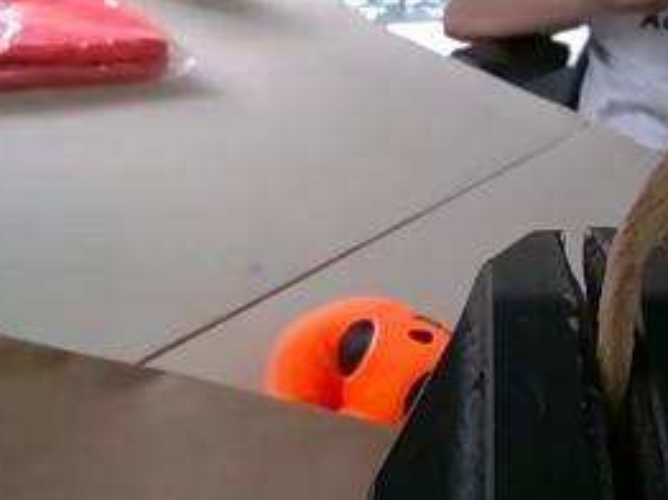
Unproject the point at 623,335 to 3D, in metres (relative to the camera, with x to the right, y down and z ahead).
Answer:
(0.021, 0.006, 0.071)

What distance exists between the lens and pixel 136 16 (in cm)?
60.4

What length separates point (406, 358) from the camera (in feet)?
1.10

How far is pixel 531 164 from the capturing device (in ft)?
2.04

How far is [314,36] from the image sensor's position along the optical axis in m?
0.73

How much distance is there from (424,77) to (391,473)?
2.185ft

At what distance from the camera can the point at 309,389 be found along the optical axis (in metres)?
0.34

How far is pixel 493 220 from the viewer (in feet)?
1.75

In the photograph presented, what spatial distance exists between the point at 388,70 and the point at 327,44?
0.05 meters

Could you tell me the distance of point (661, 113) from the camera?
3.604ft

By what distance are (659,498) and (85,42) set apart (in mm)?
528

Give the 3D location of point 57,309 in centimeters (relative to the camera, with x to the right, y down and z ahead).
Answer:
(-9.9, 2.1, 38.3)

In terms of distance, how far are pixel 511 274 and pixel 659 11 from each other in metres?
1.05

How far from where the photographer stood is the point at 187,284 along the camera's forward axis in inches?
16.35

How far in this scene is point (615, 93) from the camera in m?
1.13

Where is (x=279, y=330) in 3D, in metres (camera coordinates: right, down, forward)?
(-0.020, 0.031, 0.401)

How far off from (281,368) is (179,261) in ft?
0.31
